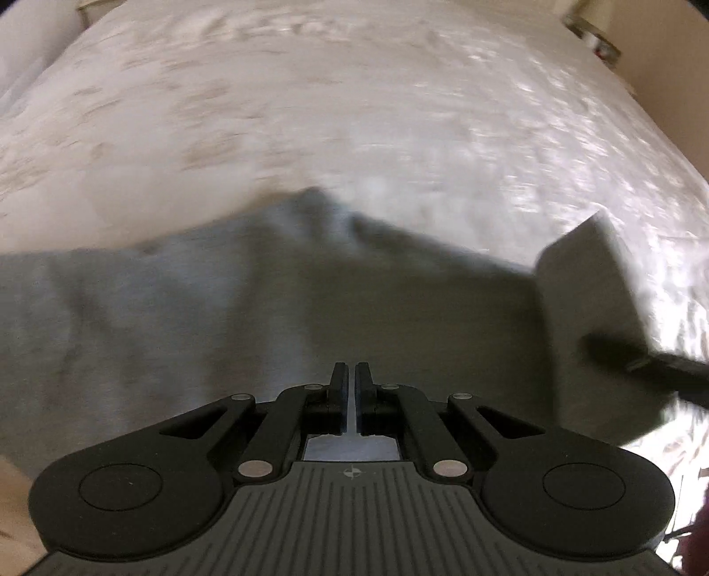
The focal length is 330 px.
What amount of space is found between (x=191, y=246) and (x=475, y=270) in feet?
0.746

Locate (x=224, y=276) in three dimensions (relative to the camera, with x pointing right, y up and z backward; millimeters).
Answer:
(-87, 14, -213)

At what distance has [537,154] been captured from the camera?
365 mm

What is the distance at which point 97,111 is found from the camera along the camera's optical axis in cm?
25.5

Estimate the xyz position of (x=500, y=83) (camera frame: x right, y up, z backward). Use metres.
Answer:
(0.255, 0.365, -0.432)

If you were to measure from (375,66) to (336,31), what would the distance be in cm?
13.1

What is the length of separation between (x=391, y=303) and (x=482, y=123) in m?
0.299

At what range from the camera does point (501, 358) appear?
236mm

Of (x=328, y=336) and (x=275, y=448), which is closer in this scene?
(x=275, y=448)

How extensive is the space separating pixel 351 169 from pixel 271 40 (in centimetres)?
29.2

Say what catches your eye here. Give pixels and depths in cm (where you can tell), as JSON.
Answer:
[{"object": "small cluttered stand", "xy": [593, 35]}, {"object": "white bedspread", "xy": [310, 132], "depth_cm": 29.3}]

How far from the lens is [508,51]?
53.6 centimetres

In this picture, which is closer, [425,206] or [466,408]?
[466,408]

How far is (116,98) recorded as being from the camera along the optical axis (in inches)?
10.56

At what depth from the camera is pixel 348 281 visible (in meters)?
0.236

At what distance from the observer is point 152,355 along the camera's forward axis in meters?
0.174

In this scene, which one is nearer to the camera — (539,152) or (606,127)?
(539,152)

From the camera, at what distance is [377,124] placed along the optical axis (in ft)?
1.037
